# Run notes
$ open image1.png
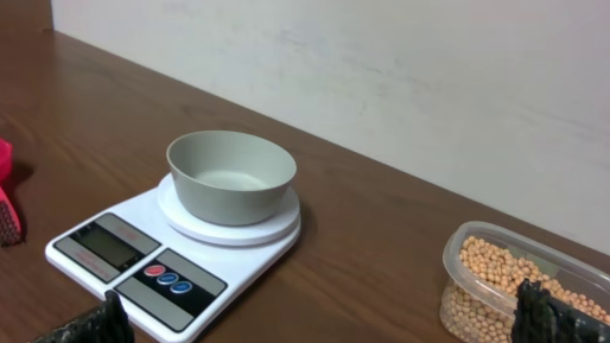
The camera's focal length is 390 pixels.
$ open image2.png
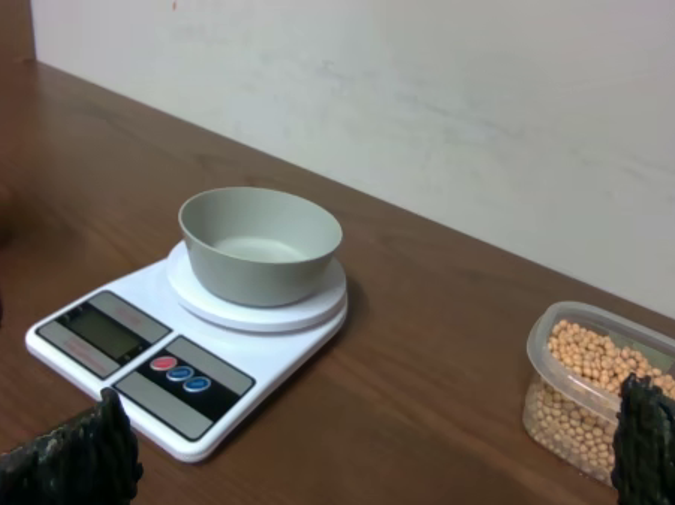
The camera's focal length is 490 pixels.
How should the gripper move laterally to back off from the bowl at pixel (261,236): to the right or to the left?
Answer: Right.
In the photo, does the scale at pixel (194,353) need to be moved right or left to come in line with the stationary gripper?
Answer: Right.
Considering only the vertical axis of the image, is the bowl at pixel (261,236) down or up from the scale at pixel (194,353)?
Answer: Up.
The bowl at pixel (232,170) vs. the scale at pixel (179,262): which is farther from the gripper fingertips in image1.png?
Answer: The bowl.
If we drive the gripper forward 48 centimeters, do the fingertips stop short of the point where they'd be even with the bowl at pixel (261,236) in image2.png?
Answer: No.
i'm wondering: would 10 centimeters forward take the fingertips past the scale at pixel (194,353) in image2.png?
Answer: No.
